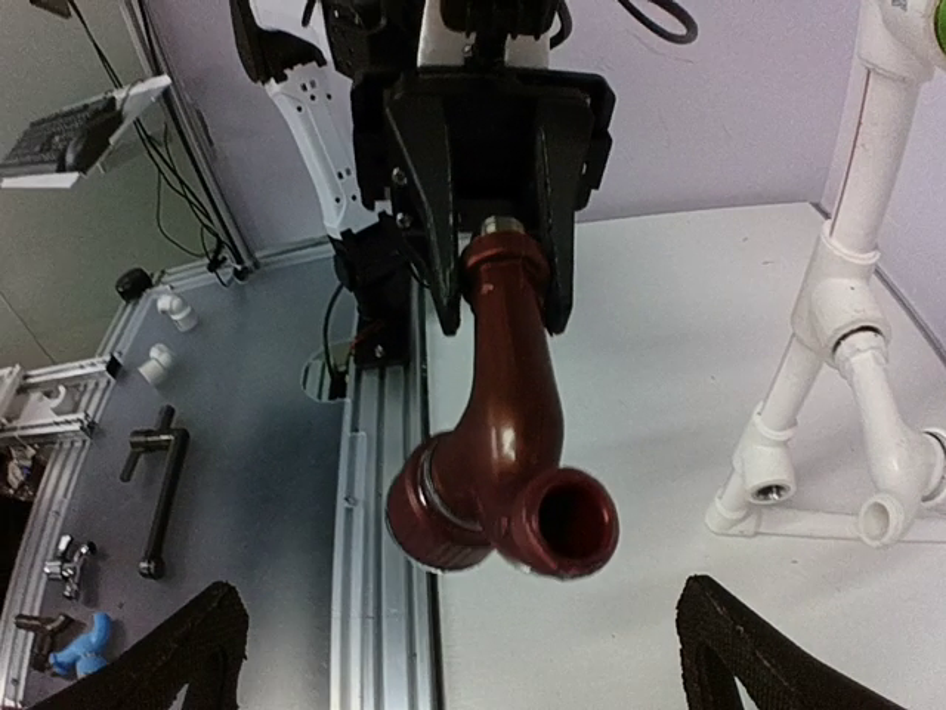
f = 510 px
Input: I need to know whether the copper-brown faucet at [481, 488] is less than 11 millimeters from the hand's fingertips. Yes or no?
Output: No.
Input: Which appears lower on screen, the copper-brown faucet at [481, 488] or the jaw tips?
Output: The jaw tips.
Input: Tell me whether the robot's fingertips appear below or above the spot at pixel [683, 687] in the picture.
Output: Above.
